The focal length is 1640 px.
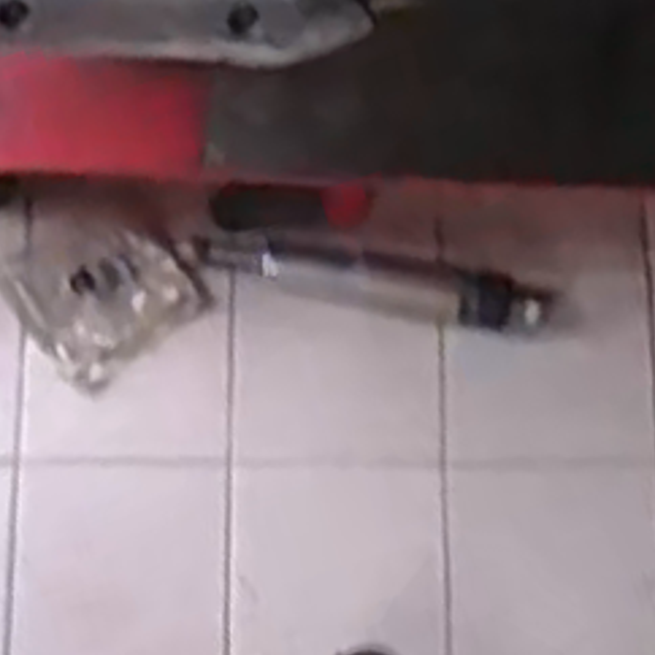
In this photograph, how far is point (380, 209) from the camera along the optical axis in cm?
161.0

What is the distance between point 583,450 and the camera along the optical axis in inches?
62.31

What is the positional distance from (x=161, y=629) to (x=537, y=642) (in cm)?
35.3

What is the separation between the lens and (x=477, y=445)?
158.7cm

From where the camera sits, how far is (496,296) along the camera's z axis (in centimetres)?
161.7

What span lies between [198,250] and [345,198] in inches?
5.95

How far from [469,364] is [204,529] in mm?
303

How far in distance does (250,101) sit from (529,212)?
30.0 cm

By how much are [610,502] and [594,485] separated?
2.2 cm

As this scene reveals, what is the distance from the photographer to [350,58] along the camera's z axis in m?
1.558

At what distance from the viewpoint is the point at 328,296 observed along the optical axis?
161.8cm

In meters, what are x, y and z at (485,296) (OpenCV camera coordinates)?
(0.154, -0.029, 1.615)

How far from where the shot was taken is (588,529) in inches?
61.38

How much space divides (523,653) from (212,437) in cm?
36.1

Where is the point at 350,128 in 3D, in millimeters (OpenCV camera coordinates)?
(21, -187, 1585)

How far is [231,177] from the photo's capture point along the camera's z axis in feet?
4.889

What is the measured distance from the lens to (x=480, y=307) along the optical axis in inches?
63.47

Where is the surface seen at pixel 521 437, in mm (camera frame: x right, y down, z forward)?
(186, 106, 1587)
